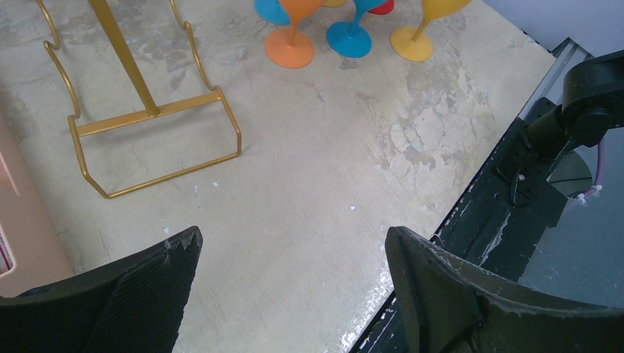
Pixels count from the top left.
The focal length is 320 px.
How far is the stem at (425,20) in front of your fingers, counting only the direction they point? A rough figure will do. Answer in a sentence.
The stem at (425,20) is 40 centimeters ahead.

Do you need to move left to be aligned with the stem at (425,20)? Write 1 for yes and 0 for no.
0

